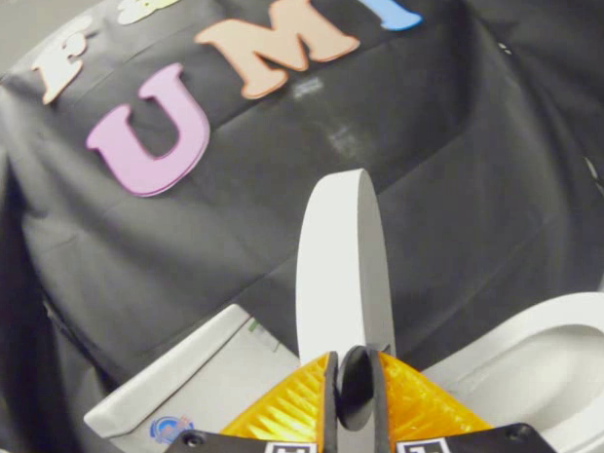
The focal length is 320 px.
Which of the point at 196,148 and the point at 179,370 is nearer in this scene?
the point at 179,370

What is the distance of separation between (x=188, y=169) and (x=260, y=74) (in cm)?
28.7

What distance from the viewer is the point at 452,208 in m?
0.711

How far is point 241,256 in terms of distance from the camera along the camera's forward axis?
0.658 meters

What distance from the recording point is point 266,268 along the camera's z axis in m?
0.662

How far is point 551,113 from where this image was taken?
762 millimetres

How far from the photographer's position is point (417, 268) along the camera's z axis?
0.692m

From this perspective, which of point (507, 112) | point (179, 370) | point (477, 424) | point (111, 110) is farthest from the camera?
point (507, 112)

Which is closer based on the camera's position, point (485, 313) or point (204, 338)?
point (204, 338)

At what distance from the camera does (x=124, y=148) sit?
25.13 inches

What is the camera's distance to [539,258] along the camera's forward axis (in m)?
0.720

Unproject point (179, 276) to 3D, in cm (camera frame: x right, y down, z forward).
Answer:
(-26.6, 11.9, 64.5)

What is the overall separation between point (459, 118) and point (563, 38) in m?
0.578

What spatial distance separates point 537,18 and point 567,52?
167 millimetres

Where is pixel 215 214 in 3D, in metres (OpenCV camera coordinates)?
(-0.183, -0.028, 0.655)

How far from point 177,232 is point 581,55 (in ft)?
4.329

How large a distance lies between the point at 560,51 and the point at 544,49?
0.062m

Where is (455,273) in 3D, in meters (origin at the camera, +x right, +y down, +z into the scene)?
(0.368, 0.131, 0.701)

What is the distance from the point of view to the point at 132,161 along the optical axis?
0.641m

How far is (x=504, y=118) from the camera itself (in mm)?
742

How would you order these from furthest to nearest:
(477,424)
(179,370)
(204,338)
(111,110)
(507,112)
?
(507,112), (111,110), (204,338), (179,370), (477,424)

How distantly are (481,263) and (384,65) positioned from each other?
63.3 centimetres

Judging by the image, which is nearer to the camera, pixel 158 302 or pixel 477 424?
pixel 477 424
